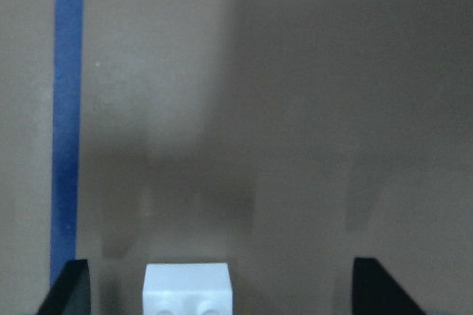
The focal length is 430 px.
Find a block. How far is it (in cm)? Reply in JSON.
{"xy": [185, 296], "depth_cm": 15.5}
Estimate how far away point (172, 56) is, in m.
0.157
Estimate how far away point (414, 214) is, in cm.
16.8
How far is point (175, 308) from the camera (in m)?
0.156
